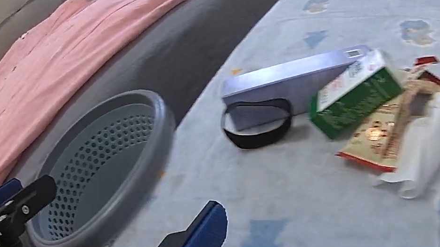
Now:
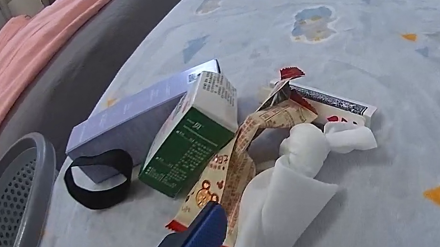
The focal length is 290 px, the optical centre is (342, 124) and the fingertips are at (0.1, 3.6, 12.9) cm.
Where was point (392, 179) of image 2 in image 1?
out of view
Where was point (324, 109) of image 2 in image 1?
out of view
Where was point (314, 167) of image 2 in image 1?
out of view
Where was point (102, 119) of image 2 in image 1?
[264, 74]
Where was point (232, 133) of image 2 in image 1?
[401, 90]
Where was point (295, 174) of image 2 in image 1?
out of view
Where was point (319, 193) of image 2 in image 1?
out of view
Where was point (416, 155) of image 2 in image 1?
out of view
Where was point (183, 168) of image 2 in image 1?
[354, 113]
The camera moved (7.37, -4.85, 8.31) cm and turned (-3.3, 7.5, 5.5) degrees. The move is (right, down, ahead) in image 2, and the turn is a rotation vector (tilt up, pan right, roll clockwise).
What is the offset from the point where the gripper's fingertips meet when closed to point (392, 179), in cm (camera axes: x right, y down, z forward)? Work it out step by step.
In image 1: out of view, so can't triangulate
Estimated depth ≈ 17.2 cm
Right of the camera = (x - centre x) * depth / focal length = (392 - 342) * 17.2 / 290 = 3.0 cm
Down from the camera = (y - centre y) * depth / focal length = (179 - 124) * 17.2 / 290 = 3.3 cm
Offset = (right, down, depth) - fingertips = (3.0, 3.3, 17.2) - (0.1, 3.6, 12.9) = (2.9, -0.3, 4.3) cm
If I closed now, would that point be between the fingertips? no
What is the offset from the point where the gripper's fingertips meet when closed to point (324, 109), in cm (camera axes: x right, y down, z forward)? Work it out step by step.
In image 1: out of view, so can't triangulate
Estimated depth ≈ 18.5 cm
Right of the camera = (x - centre x) * depth / focal length = (324 - 342) * 18.5 / 290 = -1.1 cm
Down from the camera = (y - centre y) * depth / focal length = (109 - 124) * 18.5 / 290 = -1.0 cm
Offset = (right, down, depth) - fingertips = (-1.1, -1.0, 18.5) - (0.1, 3.6, 12.9) = (-1.2, -4.6, 5.6) cm
If I closed now, would that point be between the fingertips? no
